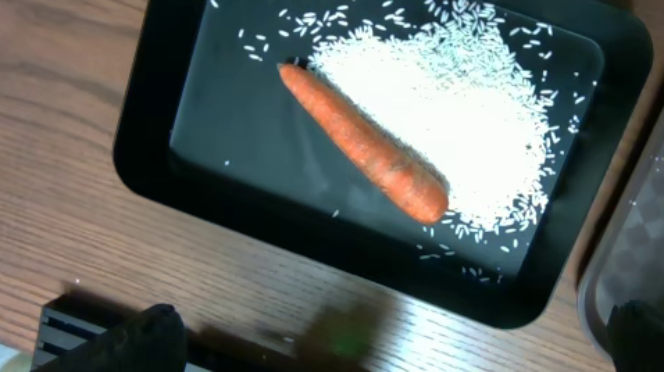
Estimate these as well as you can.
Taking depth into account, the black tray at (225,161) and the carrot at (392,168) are 0.117 meters apart.
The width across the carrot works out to 0.023 meters.
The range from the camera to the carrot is 0.268 meters.
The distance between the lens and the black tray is 0.302 meters.
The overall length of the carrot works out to 0.136 meters.
